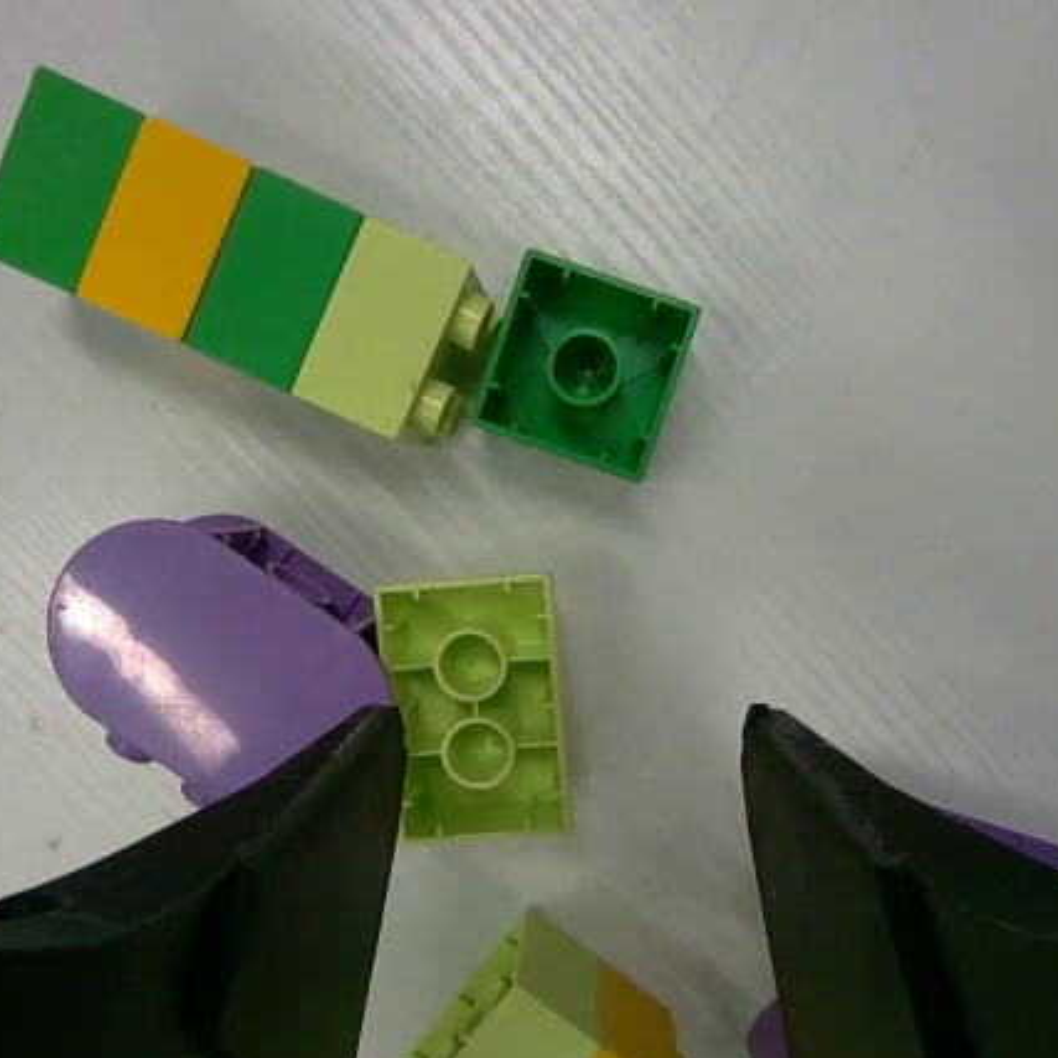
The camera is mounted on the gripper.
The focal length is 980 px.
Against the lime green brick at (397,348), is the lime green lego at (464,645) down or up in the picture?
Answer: Down
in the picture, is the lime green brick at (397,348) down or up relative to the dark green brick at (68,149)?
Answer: Down
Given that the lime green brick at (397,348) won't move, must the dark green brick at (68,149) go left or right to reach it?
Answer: Right
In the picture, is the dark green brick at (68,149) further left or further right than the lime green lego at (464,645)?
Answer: Left
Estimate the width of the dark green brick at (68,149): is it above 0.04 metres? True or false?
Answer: False
